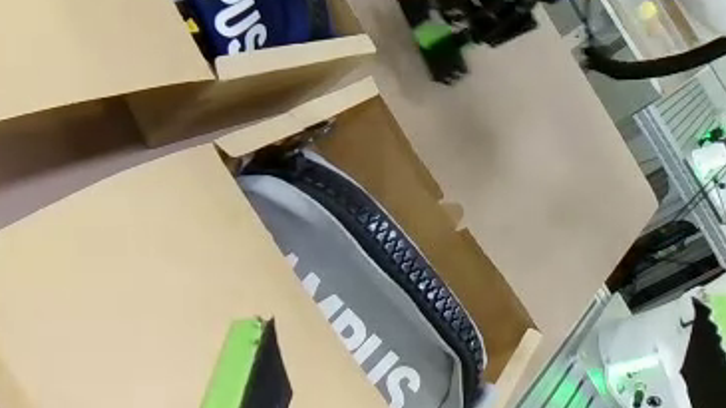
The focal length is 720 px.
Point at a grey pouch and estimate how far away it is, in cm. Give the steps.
Pixel: (408, 333)
Edges: (326, 316), (418, 250)
Size in the image = √((418 - 326)² + (316 - 250)²) = 113 px
True size ≈ 6.4 cm
Distance = focal length × true size / size in the image = 720 × 6.4 / 113 = 40.8 cm
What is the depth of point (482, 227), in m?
0.721
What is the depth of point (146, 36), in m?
0.385
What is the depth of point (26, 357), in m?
0.223
